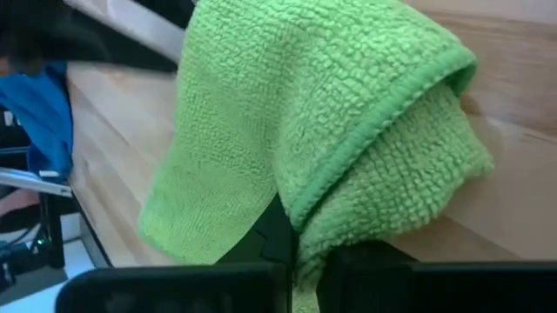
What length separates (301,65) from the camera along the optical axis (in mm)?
88

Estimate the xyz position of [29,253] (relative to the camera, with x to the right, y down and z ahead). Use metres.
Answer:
(-0.527, 0.207, 0.594)

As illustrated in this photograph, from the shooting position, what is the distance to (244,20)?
0.100 m

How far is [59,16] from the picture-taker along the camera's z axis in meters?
0.121

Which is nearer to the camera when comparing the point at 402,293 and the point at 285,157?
the point at 402,293

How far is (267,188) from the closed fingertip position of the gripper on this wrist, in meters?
0.020

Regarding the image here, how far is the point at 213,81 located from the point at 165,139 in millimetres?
109

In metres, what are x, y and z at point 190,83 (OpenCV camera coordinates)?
(-0.039, -0.033, 0.127)

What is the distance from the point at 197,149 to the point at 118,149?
0.186 meters

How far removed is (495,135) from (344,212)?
0.047 m

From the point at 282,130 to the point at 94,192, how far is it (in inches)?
14.74

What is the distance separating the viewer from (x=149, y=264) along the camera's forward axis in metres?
0.271

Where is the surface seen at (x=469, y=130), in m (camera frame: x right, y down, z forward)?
(0.051, -0.007, 0.075)

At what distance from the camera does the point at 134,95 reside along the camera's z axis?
0.237 metres

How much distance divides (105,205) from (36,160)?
21.9 cm

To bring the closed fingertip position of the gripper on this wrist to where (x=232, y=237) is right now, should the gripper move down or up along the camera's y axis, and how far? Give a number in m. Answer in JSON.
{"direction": "down", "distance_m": 0.023}

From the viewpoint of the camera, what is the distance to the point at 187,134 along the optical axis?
0.139 meters

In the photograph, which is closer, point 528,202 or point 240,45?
point 528,202

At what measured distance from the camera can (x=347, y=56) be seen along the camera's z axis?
0.077 m

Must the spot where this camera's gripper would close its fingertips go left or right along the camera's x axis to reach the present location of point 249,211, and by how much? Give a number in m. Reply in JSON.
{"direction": "left", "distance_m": 0.024}

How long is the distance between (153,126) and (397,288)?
215 mm

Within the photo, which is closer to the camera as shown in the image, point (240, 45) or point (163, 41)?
point (240, 45)

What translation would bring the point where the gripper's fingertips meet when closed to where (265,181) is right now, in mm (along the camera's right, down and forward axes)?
(-16, -8, 12)

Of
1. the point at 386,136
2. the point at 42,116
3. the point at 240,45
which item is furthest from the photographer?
the point at 42,116

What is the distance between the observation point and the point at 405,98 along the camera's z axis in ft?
0.226

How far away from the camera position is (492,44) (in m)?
0.074

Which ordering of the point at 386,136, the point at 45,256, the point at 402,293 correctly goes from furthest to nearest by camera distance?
the point at 45,256, the point at 386,136, the point at 402,293
